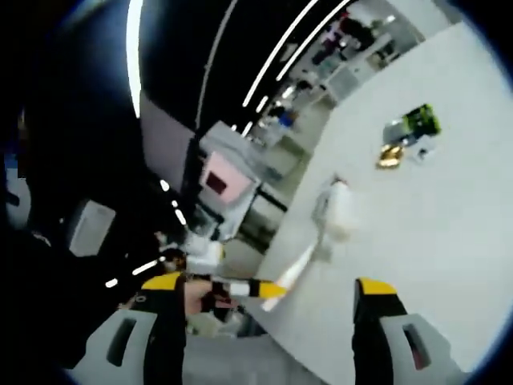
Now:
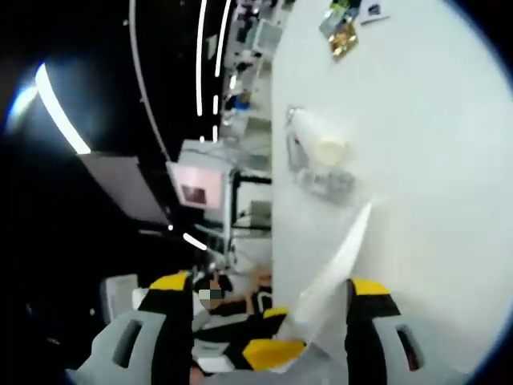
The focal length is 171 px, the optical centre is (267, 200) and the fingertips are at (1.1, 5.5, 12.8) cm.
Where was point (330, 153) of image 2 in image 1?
[344, 230]
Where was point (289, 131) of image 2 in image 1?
[326, 190]
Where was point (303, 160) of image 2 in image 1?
[324, 219]
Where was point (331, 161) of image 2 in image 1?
[341, 234]
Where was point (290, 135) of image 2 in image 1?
[324, 194]
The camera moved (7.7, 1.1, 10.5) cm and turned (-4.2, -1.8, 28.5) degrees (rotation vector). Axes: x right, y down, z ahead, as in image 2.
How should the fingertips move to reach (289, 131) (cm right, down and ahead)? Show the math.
Match in image 1: (326, 190)
Lens distortion: small
Corrected for the turn = (326, 190) rotated by (4.2, 1.8, -28.5) degrees = (317, 149)
Parallax in x = 317 - 289 = 28 px
Pixels from centre = 317 - 267 = 50 px
Depth = (focal length * move right - pixels from centre * move ahead) / parallax = (171 * 7.7 - 50 * 10.5) / 28 = (1316.7 - 525) / 28 = 791.7 / 28 = 28.3 cm
Right of the camera ≈ 4.0 cm
Down from the camera ≈ -12.4 cm
From the fingertips = (right, down, depth) - fingertips = (4.0, -12.4, 28.3) - (1.1, 5.5, 12.8) = (2.9, -17.9, 15.5) cm
Between the fingers? no
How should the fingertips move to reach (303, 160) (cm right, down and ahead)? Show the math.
Match in image 1: (324, 219)
Lens distortion: small
Corrected for the turn = (324, 219) rotated by (4.2, 1.8, -28.5) degrees = (329, 176)
Parallax in x = 329 - 303 = 26 px
Pixels from centre = 329 - 267 = 62 px
Depth = (focal length * move right - pixels from centre * move ahead) / parallax = (171 * 7.7 - 62 * 10.5) / 26 = (1316.7 - 651) / 26 = 665.7 / 26 = 25.6 cm
Right of the camera ≈ 5.7 cm
Down from the camera ≈ -6.4 cm
From the fingertips = (right, down, depth) - fingertips = (5.7, -6.4, 25.6) - (1.1, 5.5, 12.8) = (4.6, -11.9, 12.8) cm
Between the fingers? no
